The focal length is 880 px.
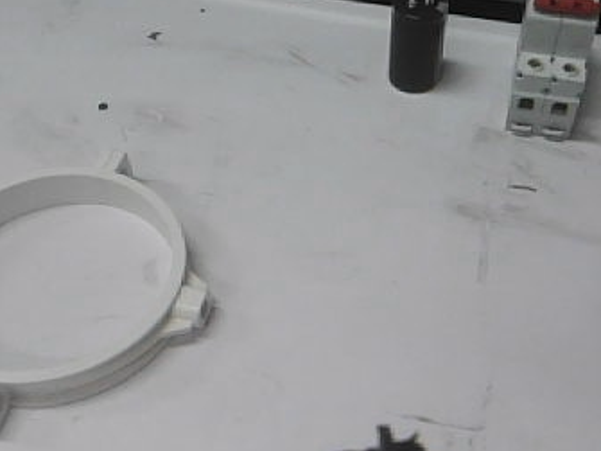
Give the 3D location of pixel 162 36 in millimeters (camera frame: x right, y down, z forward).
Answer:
(-81, -111, 540)

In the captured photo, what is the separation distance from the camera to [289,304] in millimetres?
413

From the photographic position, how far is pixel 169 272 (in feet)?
1.325

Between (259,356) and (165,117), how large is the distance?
165 millimetres

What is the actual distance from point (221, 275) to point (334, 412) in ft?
0.300

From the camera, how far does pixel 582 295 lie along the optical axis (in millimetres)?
409

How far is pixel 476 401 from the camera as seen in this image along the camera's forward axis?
14.75 inches

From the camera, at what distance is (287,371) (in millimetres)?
389

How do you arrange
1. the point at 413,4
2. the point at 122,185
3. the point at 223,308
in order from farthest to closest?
the point at 413,4 → the point at 122,185 → the point at 223,308

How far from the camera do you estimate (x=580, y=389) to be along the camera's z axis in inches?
14.82

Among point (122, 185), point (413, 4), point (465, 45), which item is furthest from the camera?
point (465, 45)

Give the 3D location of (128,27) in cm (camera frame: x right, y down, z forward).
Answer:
(-10.2, -11.7, 54.6)

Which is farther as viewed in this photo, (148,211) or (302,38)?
(302,38)

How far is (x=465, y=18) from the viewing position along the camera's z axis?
0.545 m

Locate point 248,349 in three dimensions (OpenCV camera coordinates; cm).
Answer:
(-2.3, 5.6, 39.7)

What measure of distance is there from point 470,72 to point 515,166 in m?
0.077

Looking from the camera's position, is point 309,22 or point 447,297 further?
point 309,22

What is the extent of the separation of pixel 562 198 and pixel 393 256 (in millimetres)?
96

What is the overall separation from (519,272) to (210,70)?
216 millimetres

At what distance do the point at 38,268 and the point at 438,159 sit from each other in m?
0.209

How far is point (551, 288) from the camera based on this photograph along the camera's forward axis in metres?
0.413

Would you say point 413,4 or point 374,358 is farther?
point 413,4

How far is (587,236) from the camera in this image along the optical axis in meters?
0.432
